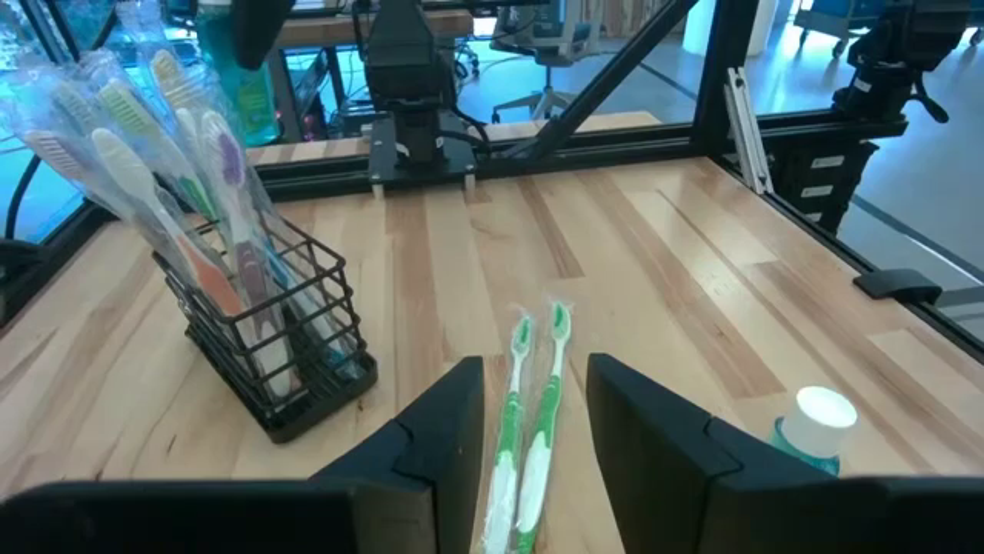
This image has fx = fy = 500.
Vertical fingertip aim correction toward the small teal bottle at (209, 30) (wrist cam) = up
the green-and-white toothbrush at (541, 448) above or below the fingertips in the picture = below
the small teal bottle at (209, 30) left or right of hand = left
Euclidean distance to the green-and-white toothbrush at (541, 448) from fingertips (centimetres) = 19
